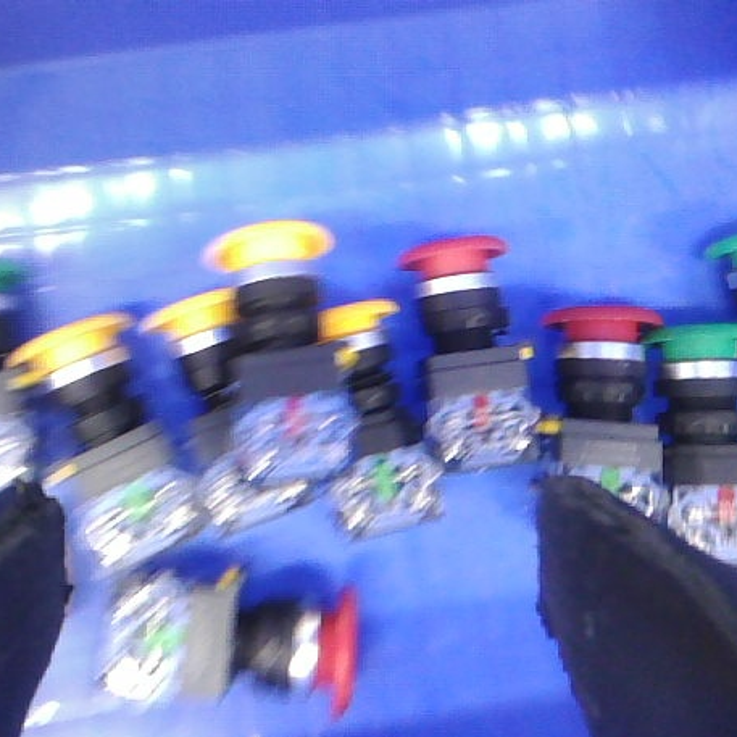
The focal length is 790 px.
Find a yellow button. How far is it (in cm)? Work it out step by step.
Position in the image: (271, 241)
Edge pixels: (264, 221), (270, 261)
Apparent size = sqrt((270 - 264)^2 + (261 - 221)^2) = 40 px
Actual size: about 1.2 cm
Distance from the camera = focal length * actual size / apparent size = 790 * 1.2 / 40 = 23.7 cm
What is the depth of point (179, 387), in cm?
27.3
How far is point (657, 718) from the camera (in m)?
0.08
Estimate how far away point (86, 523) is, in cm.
24.9
